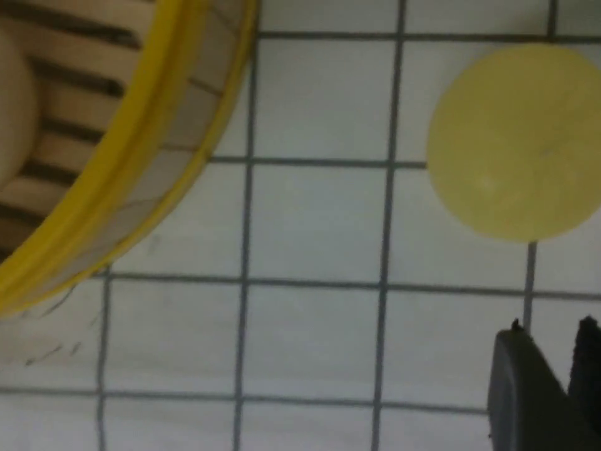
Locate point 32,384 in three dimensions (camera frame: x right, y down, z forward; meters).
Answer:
(-0.098, 0.058, 0.213)

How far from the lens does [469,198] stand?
0.557ft

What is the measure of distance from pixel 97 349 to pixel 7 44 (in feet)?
0.347

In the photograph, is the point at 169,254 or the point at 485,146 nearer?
the point at 485,146

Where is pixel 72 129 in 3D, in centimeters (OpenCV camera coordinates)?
(-7.3, -3.0, 18.6)

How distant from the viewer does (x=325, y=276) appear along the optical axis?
198mm

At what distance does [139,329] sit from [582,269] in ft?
0.510

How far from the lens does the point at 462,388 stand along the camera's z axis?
0.193 meters

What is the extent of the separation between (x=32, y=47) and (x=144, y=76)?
7.8 cm

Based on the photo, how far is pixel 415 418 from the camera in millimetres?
196

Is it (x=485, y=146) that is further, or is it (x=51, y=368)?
(x=51, y=368)

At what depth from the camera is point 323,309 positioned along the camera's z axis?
199 millimetres

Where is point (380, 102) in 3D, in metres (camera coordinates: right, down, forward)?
(0.027, -0.042, 0.193)

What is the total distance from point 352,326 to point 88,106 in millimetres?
113

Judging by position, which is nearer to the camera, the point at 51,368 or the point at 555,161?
the point at 555,161

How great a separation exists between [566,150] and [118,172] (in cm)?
11.9

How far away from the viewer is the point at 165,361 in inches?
8.15

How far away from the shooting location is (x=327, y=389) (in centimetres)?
20.0

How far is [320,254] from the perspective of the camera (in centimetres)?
19.8

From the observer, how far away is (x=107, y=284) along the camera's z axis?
20.8cm
